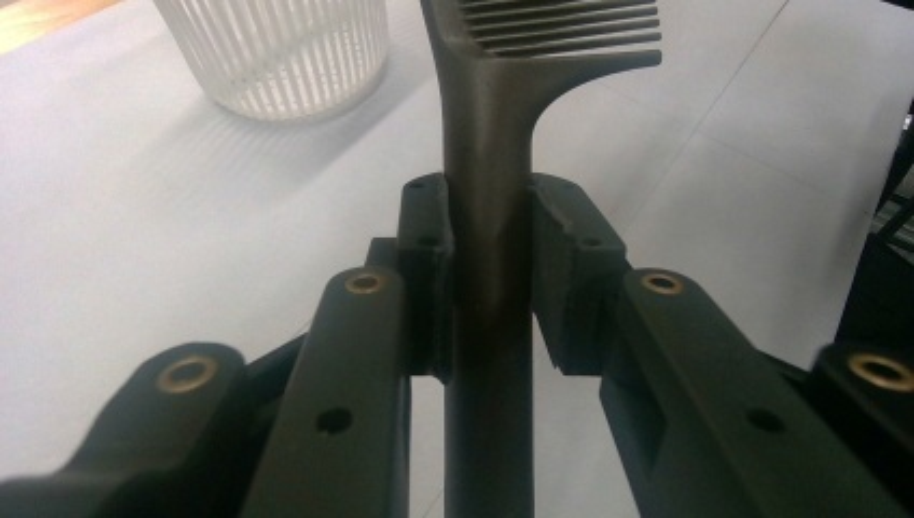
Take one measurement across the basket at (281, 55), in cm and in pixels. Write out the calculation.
True size ≈ 11.3 cm
Edges: (188, 60), (384, 60)
Apparent size = 384 - 188 = 196 px
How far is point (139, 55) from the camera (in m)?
0.315
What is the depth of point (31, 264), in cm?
22.7
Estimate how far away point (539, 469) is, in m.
0.188
